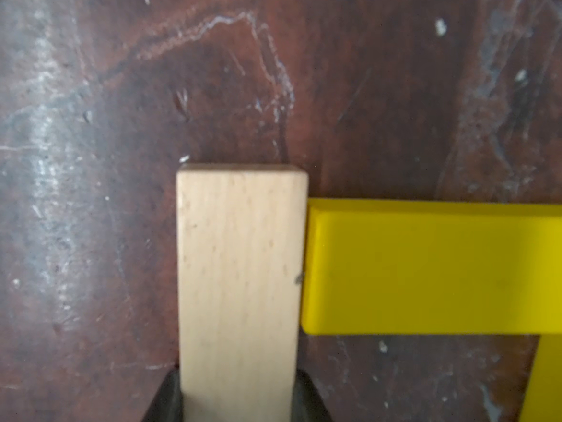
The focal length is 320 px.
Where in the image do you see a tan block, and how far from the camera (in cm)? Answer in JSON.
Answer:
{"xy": [240, 267], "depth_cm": 7.5}

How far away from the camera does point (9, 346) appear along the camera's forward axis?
0.272 feet

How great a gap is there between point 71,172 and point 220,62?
0.04m

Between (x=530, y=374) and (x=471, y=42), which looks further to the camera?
(x=530, y=374)

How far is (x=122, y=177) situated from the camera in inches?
3.07

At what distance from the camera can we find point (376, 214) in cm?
7.9

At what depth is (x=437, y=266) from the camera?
3.35 inches

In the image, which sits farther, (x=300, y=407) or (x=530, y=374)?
(x=530, y=374)

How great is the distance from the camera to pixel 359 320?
85 millimetres

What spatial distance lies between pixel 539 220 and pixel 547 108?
31 millimetres

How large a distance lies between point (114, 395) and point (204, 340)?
0.04 meters

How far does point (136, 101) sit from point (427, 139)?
0.250ft

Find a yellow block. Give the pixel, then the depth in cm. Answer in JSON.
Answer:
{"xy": [481, 267], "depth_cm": 8.8}

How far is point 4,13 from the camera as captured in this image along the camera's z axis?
0.209 ft

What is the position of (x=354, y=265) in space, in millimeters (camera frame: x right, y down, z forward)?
(16, 12, 80)

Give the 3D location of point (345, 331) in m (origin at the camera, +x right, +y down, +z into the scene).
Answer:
(0.015, 0.028, 0.085)

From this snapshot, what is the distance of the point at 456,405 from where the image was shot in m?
0.12

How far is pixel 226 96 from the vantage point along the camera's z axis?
0.258 ft

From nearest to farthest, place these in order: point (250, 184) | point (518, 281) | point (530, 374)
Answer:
1. point (250, 184)
2. point (518, 281)
3. point (530, 374)
